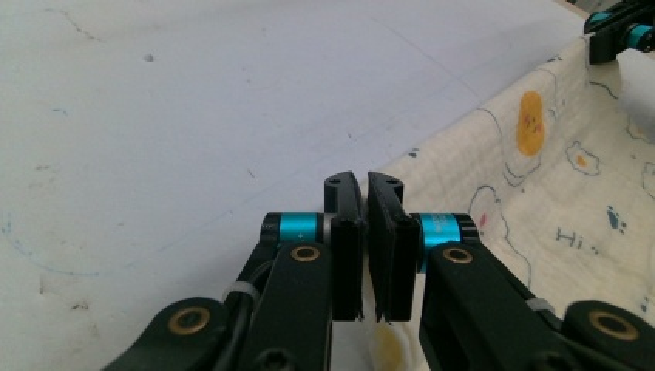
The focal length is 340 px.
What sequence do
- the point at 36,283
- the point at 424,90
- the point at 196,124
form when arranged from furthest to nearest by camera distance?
the point at 424,90 > the point at 196,124 > the point at 36,283

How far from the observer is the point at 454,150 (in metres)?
0.167

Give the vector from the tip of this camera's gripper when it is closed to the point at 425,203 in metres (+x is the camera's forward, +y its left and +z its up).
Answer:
(0.039, -0.035, -0.001)

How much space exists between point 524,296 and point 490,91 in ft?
0.814

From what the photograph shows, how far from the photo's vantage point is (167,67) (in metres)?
0.197

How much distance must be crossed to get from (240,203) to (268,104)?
71mm

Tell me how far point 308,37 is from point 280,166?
5.05 inches

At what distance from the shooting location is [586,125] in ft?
0.830

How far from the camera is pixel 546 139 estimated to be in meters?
0.223

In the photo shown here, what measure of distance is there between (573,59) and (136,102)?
11.33 inches

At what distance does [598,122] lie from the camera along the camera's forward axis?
0.863ft

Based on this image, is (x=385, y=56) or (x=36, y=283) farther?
(x=385, y=56)

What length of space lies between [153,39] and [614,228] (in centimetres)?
31.1

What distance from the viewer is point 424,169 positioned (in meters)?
0.150

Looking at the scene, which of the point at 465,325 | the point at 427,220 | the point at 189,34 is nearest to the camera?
the point at 465,325

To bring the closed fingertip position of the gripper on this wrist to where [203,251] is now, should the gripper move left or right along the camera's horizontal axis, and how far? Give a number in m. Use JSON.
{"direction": "left", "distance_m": 0.061}

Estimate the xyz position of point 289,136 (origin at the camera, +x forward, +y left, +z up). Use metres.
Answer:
(0.187, 0.021, 0.027)

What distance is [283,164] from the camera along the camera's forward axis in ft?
0.572

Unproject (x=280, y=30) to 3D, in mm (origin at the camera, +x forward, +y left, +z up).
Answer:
(248, 35, 115)

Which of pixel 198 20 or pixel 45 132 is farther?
pixel 198 20

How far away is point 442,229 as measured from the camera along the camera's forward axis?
0.265 ft

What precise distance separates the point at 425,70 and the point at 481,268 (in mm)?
231

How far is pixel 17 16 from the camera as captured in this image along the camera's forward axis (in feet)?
0.630

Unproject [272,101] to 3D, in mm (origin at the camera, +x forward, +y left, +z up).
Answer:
(201, 33, 51)

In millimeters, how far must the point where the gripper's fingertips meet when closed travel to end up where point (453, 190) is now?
74

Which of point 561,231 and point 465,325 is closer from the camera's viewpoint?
point 465,325

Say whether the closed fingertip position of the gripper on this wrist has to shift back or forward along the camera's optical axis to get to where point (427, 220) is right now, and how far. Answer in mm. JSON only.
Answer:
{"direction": "back", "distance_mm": 30}
